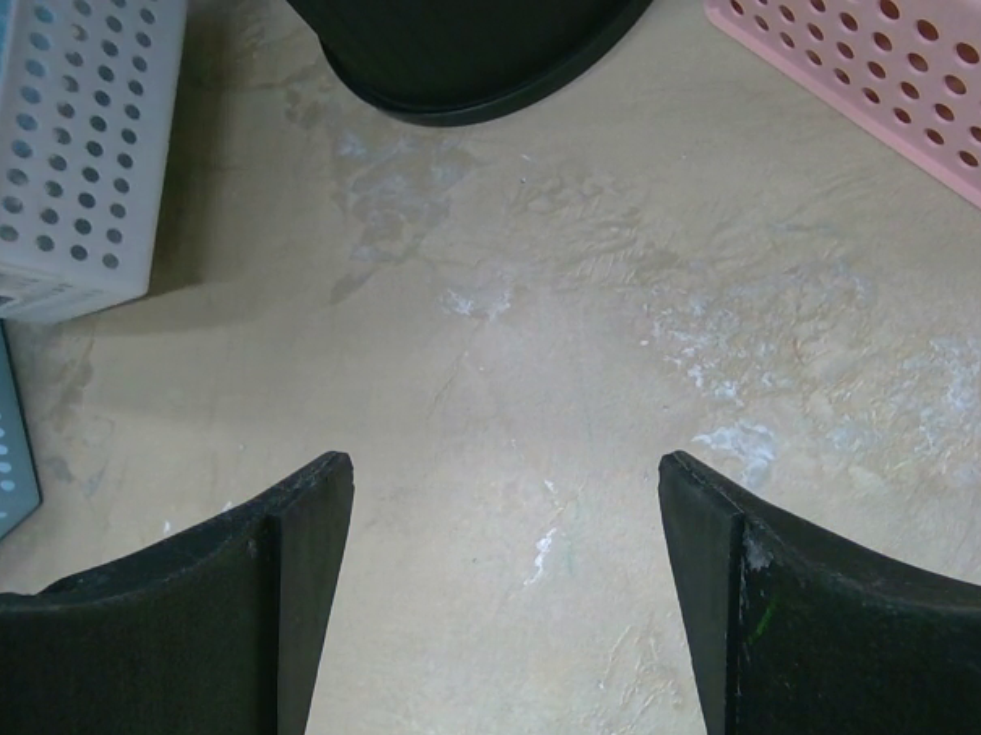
How far should the end effector advance along its axis to be level with the pink basket seen at (x=923, y=72)? (in inches) Number only. -> 5.6
How far should the end effector advance along its axis to be level with the white basket seen at (x=86, y=77)? (in inches) Number only. -> 10.6
How far do the fingertips need to slide left or right to match up with the pink basket seen at (x=923, y=72)? (in inches) Number only. Count right as positive. -> 5.7
Which way must you shift to be aligned with the white basket seen at (x=86, y=77): left or right? -> left
